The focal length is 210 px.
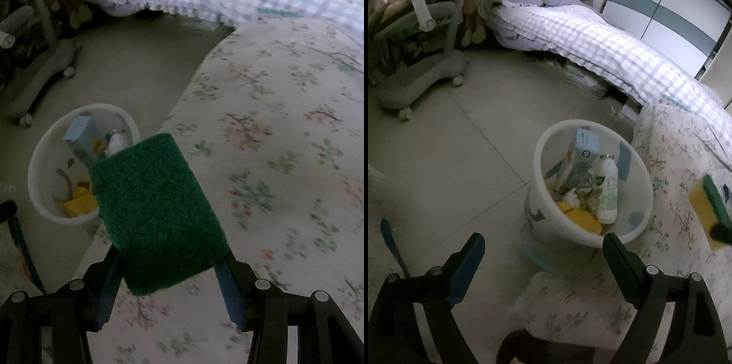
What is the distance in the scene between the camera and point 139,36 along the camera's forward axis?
86.5 centimetres

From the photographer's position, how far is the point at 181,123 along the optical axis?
23.1cm

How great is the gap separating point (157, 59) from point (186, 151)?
73.6 cm

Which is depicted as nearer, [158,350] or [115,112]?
[158,350]

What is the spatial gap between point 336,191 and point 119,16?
1201mm

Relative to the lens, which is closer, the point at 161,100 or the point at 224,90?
the point at 224,90

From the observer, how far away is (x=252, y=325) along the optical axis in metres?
0.052

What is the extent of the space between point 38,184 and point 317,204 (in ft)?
1.176

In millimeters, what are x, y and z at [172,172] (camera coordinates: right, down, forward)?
(-4, -5, 95)

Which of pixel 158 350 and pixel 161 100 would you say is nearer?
pixel 158 350

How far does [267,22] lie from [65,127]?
0.382 meters

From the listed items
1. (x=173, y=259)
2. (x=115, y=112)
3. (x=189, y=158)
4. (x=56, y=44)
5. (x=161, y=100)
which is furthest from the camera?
(x=56, y=44)

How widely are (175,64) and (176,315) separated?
820 millimetres

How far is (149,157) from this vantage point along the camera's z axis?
98 millimetres

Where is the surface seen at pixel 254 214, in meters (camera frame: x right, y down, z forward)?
(0.064, 0.028, 0.177)

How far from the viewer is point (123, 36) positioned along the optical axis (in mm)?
898

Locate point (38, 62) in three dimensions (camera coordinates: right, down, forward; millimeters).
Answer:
(-779, -675, 808)

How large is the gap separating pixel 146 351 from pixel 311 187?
0.219m

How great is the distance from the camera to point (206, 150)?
21.0cm

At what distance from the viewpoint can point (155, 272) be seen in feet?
0.265

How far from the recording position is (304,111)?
206 mm

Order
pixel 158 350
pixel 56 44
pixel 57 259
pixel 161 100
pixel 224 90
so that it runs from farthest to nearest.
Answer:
pixel 56 44, pixel 161 100, pixel 57 259, pixel 224 90, pixel 158 350

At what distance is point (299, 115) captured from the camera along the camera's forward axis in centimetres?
20.5
